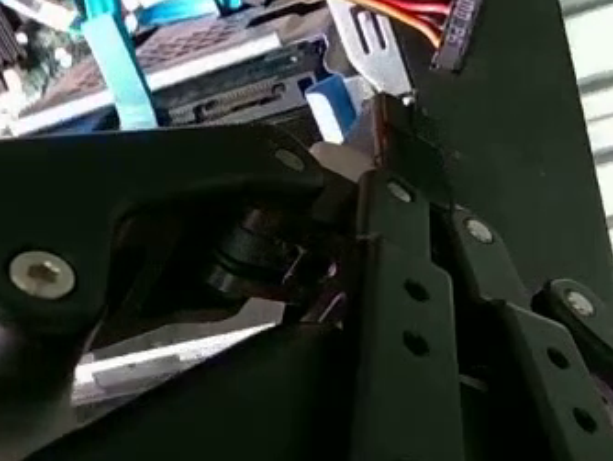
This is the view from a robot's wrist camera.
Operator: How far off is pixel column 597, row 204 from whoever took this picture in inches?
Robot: 7.0
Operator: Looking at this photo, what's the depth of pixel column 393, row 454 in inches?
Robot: 2.7
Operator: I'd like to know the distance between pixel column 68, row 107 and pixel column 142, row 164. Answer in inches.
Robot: 5.1
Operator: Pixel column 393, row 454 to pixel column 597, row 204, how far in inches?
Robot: 5.1
